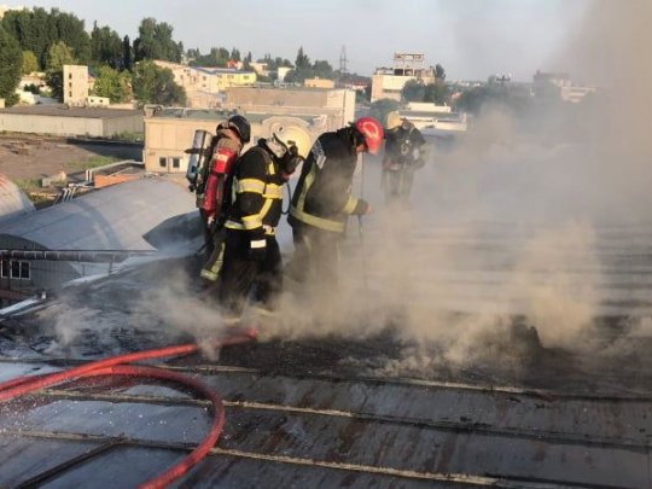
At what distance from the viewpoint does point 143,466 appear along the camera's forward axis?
119 inches

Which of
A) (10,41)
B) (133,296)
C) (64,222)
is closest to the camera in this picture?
(133,296)

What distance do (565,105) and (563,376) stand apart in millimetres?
9724

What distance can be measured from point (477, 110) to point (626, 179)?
36.3 feet

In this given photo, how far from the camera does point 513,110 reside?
16.0m

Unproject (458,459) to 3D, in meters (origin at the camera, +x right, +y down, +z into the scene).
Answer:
(0.53, 0.86, 3.08)

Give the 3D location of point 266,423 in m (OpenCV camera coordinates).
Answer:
(-0.27, 0.81, 3.46)

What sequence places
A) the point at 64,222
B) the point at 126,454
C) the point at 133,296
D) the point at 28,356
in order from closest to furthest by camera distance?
the point at 126,454
the point at 28,356
the point at 133,296
the point at 64,222

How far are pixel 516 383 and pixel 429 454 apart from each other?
1.00 meters

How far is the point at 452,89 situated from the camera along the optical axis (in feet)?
168

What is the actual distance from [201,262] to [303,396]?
9.85 ft

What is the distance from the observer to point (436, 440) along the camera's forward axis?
3257 mm

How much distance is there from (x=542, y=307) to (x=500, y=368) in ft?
3.29

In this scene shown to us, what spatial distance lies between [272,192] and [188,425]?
1945 millimetres

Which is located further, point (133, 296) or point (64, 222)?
point (64, 222)

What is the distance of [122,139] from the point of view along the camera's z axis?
5680 cm

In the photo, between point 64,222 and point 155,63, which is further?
point 155,63

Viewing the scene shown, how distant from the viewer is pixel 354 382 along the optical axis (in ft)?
13.1

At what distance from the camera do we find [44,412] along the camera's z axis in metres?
3.58

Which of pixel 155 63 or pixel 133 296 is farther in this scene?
pixel 155 63

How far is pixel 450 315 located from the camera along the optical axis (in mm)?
5168

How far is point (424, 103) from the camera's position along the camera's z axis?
53.4 meters

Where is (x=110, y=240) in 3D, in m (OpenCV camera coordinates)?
(-5.76, -0.10, 20.12)
